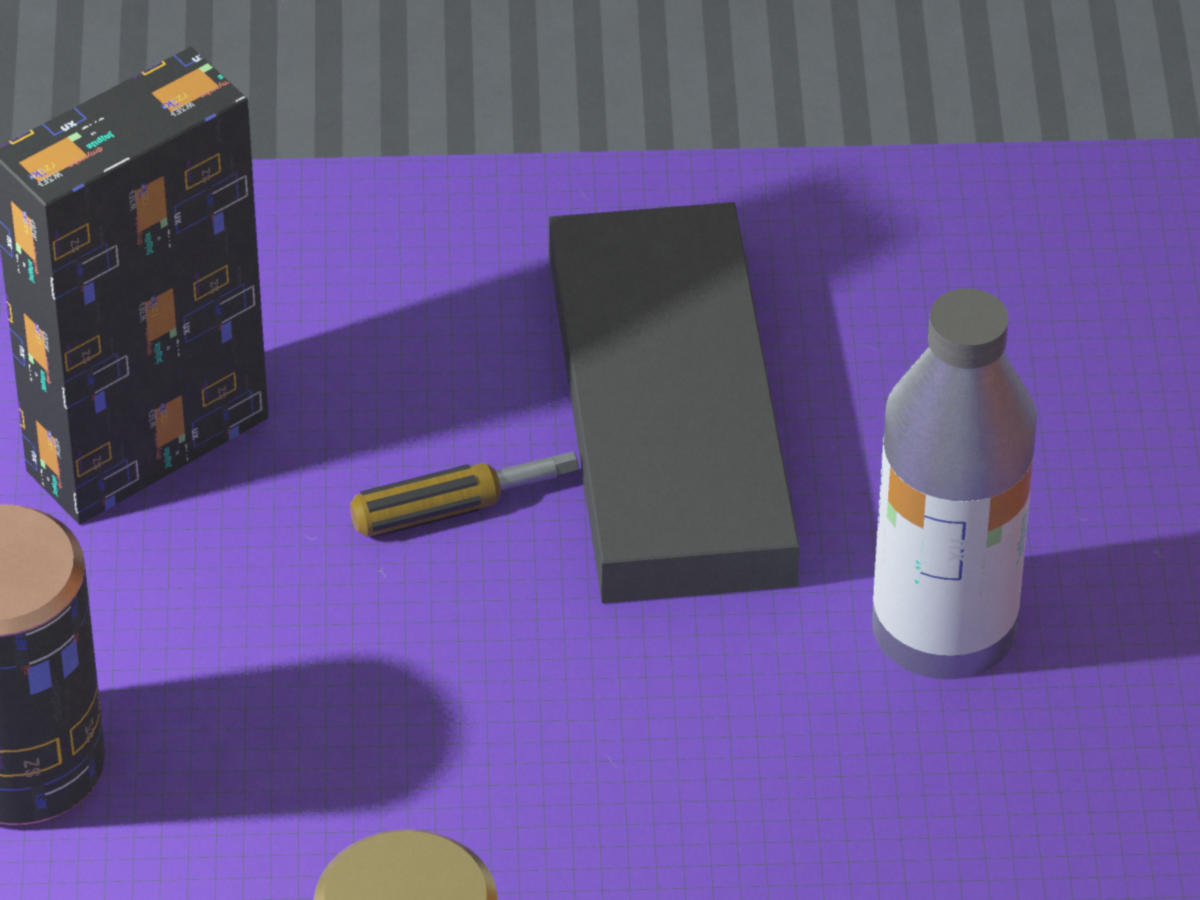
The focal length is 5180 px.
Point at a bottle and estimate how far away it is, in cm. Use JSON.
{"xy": [954, 496], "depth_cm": 199.7}
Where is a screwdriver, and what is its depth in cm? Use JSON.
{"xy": [447, 493], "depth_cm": 212.2}
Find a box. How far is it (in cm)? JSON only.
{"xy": [133, 283], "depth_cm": 205.9}
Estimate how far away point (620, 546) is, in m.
2.090
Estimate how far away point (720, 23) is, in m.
3.642
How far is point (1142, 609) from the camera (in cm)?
210.3
